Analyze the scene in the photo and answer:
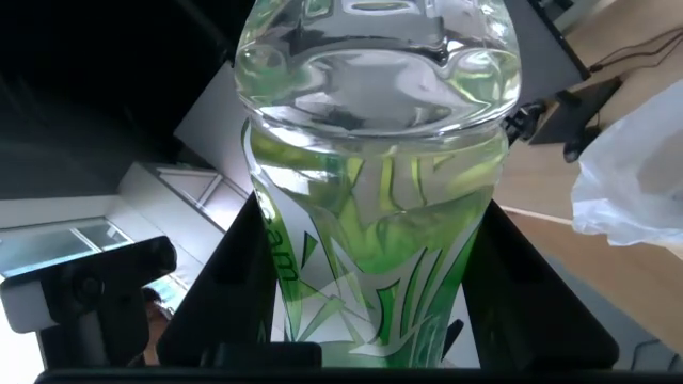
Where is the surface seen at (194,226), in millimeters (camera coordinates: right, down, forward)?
(-1277, 292, 3016)

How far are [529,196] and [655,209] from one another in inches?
15.14

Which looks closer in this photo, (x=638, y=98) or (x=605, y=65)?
(x=638, y=98)

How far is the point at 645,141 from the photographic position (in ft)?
1.64

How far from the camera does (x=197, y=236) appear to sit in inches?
118.04

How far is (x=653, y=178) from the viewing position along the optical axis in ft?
1.55

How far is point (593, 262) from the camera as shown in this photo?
3.947 feet

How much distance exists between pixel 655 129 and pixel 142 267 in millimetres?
652

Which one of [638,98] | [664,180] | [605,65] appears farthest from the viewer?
[605,65]

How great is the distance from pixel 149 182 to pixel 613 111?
321.9 centimetres

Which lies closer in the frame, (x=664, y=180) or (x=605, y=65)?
(x=664, y=180)

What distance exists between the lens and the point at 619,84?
0.78 m

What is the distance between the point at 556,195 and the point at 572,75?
0.25 meters

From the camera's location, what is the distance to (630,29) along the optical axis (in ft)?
2.70

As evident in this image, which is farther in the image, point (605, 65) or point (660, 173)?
point (605, 65)

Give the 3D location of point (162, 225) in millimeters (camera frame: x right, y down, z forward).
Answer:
(-1563, 283, 3023)

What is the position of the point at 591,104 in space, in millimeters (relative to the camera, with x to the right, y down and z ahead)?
(586, -210, 810)

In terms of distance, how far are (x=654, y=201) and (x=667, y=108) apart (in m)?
0.15

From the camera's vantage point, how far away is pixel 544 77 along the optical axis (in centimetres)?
80.2

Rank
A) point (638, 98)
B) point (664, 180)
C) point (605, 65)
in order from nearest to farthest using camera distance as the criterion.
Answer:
point (664, 180) < point (638, 98) < point (605, 65)

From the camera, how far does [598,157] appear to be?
508mm

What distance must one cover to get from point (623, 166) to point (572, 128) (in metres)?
0.37

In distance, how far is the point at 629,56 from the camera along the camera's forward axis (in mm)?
830
